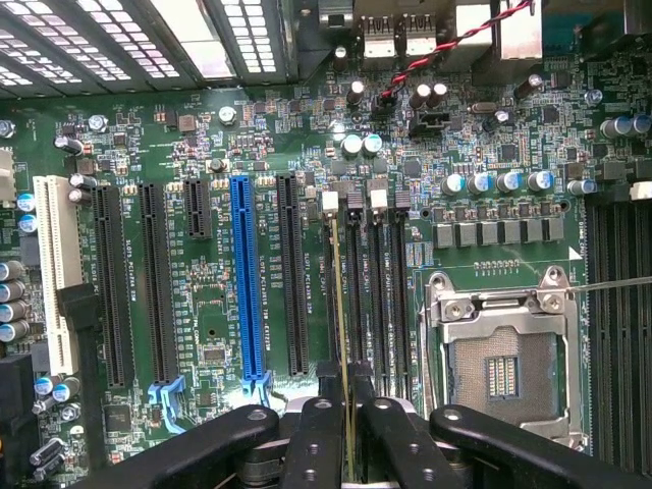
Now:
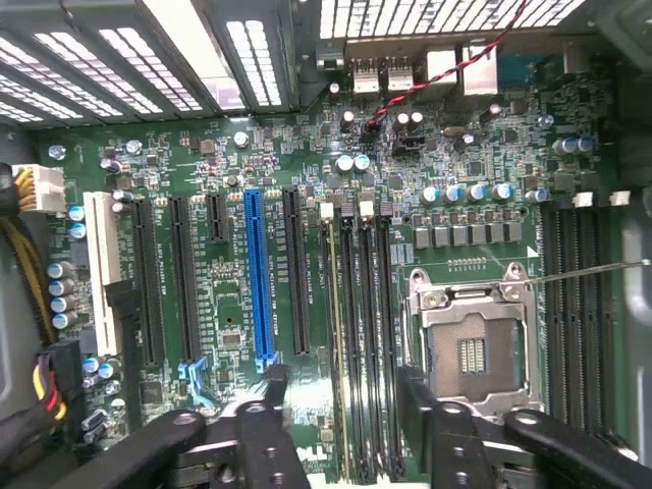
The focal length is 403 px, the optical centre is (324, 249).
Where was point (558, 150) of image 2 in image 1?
[608, 131]
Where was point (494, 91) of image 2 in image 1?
[538, 55]
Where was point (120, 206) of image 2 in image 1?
[79, 194]
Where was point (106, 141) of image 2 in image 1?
[65, 116]
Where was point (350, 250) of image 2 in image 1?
[358, 249]
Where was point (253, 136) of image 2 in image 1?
[242, 111]
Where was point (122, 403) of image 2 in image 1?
[82, 431]
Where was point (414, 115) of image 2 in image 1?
[436, 87]
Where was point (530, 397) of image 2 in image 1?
[570, 427]
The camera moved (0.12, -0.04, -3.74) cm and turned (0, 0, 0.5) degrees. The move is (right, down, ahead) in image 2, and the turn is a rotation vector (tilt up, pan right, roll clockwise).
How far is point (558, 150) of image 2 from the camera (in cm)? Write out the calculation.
In image 1: (608, 131)
Lens distortion: small
Corrected for the turn = (608, 131) rotated by (0, 0, -0.5) degrees = (607, 129)
Shift in x = 607 - 558 = 49 px
Pixels from centre = 607 - 324 = 283 px
Depth = (focal length · move right - pixels from centre · move ahead) / shift = (403 · 0.12 - 283 · (-3.74)) / 49 = (48.36 - (-1058.42)) / 49 = 1106.78 / 49 = 22.6 cm
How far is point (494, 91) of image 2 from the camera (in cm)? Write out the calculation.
In image 1: (538, 55)
Lens distortion: small
Corrected for the turn = (538, 55) rotated by (0, 0, -0.5) degrees = (536, 53)
Shift in x = 536 - 494 = 42 px
Pixels from centre = 536 - 324 = 212 px
Depth = (focal length · move right - pixels from centre · move ahead) / shift = (403 · 0.12 - 212 · (-3.74)) / 42 = (48.36 - (-792.88)) / 42 = 841.24 / 42 = 20.0 cm
